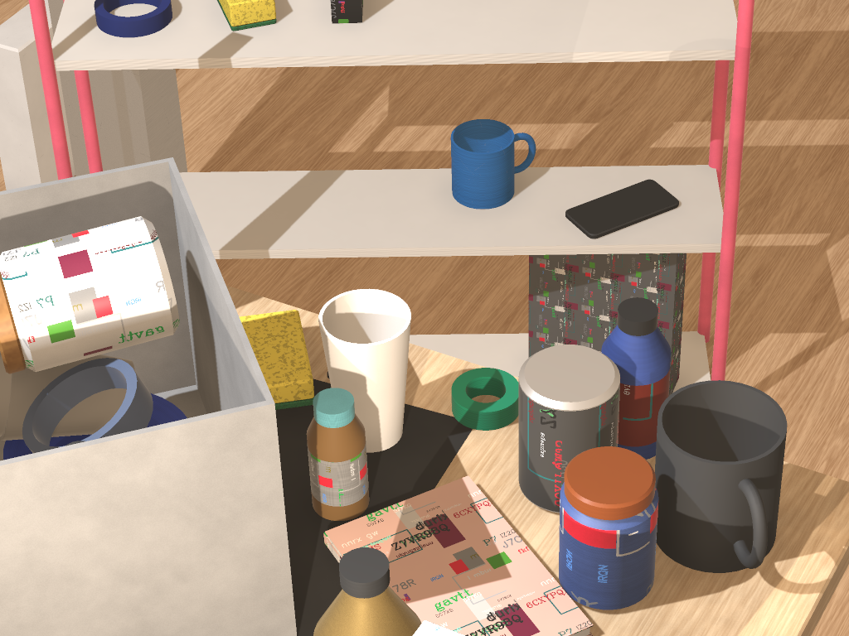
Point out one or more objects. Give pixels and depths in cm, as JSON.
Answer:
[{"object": "can", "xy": [563, 416], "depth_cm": 150.8}, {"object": "jar", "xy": [608, 528], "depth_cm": 143.8}]

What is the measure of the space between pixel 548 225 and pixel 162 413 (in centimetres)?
133.4

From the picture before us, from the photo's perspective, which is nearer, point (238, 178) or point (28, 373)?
point (28, 373)

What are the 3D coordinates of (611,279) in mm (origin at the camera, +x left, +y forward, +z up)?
(-262, 2943, 54)

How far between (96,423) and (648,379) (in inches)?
16.25

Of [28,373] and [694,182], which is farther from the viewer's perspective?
[694,182]

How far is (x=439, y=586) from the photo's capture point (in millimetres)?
1501

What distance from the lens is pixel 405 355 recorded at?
158.9 cm

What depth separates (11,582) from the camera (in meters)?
1.363

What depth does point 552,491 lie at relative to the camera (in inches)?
61.26

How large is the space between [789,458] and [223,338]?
64.24 inches

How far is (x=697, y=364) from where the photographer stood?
310.6 centimetres

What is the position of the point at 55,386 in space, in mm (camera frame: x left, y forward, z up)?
(267, 1518, -49)

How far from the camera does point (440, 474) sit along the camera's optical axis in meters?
1.611

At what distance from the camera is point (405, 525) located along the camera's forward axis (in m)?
1.551

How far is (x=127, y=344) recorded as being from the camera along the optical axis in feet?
4.962

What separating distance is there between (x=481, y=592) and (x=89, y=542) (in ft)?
0.962

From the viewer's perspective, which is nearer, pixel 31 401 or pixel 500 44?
pixel 31 401
